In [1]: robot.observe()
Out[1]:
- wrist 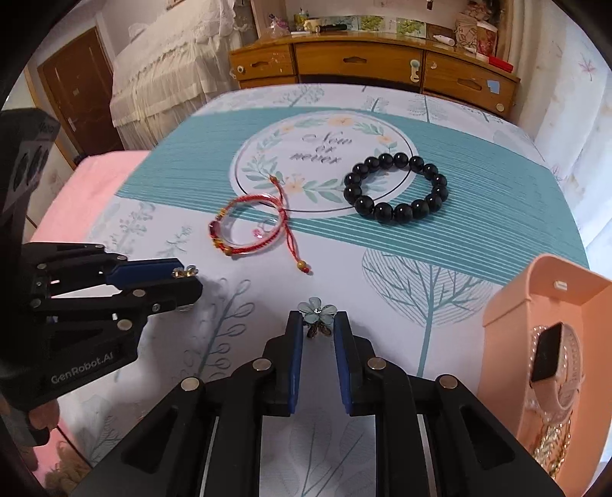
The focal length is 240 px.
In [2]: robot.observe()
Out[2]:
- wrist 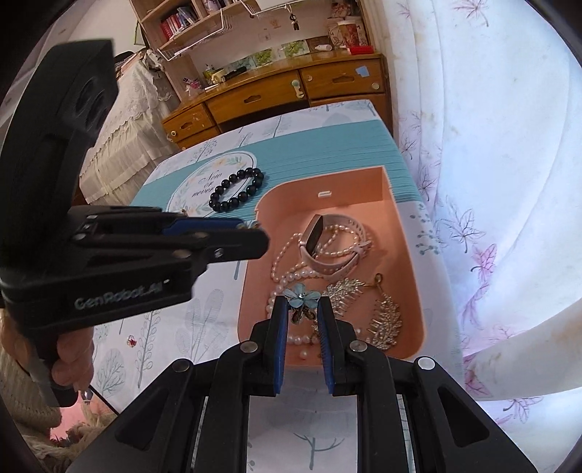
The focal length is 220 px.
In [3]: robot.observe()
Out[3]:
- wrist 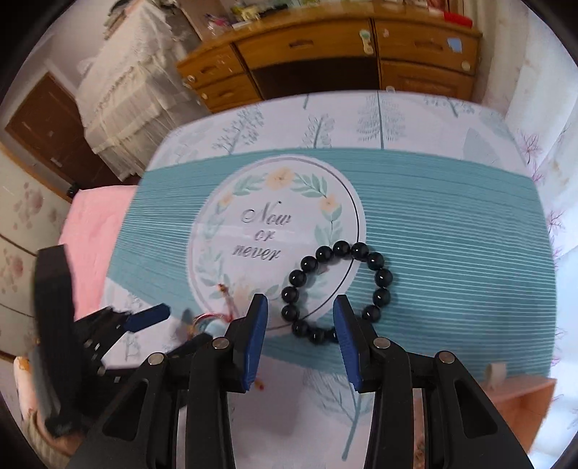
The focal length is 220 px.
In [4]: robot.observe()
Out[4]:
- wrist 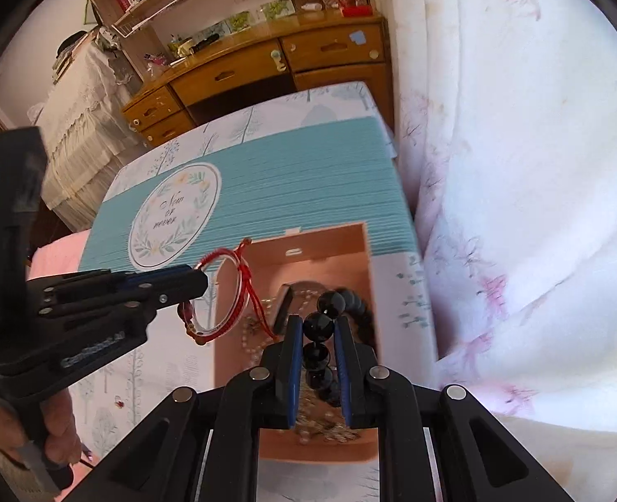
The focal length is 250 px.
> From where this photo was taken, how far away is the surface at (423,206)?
58 cm
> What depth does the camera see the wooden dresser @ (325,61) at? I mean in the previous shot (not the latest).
57 cm
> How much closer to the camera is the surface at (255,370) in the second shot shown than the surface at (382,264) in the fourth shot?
16 cm
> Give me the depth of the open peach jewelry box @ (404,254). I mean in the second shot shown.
16 cm
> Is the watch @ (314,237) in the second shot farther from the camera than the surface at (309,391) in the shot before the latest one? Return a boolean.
True
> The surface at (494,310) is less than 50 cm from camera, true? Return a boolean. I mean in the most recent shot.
True
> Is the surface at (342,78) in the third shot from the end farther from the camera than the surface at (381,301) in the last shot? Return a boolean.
True
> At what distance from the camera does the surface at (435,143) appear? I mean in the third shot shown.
21 cm
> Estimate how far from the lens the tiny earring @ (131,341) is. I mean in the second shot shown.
23 cm
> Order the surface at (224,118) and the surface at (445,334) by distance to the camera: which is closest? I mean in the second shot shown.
The surface at (445,334)
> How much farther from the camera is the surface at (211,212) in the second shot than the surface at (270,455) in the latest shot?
19 cm
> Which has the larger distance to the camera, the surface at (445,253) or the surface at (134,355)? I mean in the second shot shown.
The surface at (445,253)
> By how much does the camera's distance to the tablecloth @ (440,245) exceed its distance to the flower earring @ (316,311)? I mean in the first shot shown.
3 cm
